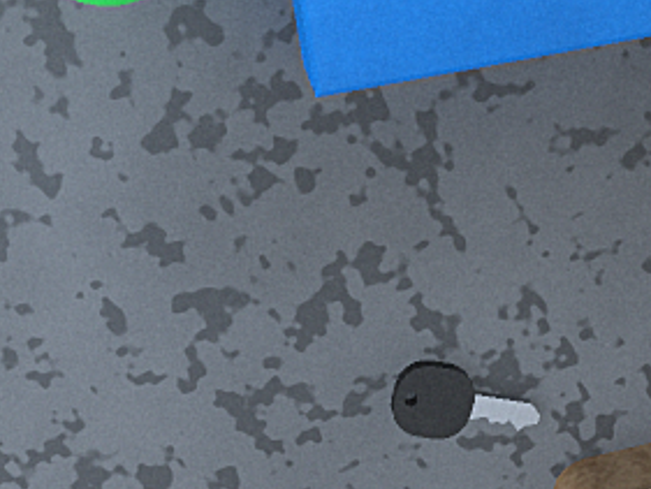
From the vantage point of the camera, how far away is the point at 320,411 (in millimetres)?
257

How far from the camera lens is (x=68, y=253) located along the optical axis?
234mm

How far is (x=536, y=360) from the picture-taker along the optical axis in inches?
10.10

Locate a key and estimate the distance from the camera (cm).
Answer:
(450, 402), 25.5 cm

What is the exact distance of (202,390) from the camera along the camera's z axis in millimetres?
251

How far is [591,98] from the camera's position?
23.2 cm
